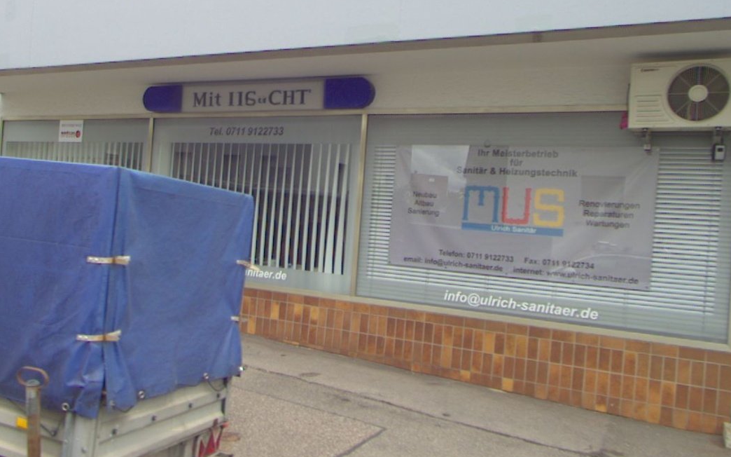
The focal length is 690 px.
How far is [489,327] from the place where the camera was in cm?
691

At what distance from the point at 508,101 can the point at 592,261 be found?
1.65 meters

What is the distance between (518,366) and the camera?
6.81m

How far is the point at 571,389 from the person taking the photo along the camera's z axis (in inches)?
260

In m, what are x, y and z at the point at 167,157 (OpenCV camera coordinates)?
(-2.60, -0.90, 8.80)

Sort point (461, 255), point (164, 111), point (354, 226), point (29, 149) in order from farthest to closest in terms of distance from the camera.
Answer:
point (29, 149), point (164, 111), point (354, 226), point (461, 255)

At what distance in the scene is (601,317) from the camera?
259 inches

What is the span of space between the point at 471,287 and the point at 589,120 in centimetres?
185

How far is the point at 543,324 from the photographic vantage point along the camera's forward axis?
6726mm

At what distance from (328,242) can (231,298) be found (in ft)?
18.6

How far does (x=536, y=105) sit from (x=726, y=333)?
2465 millimetres

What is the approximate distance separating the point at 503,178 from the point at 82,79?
523 centimetres

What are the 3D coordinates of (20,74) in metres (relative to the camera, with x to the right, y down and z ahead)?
(-4.16, -1.79, 7.86)

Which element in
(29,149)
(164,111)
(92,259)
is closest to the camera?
(92,259)

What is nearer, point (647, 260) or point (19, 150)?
point (647, 260)

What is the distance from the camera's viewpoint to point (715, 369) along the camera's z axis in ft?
20.3

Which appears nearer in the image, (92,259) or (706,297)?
(92,259)

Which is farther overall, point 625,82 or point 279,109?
point 279,109

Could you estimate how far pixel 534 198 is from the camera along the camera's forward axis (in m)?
6.84

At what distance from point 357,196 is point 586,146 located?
7.48ft

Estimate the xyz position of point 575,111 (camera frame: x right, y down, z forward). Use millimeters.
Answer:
(1903, -1039, 6698)

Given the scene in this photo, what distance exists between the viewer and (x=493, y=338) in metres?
6.90

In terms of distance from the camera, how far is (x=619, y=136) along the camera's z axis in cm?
657
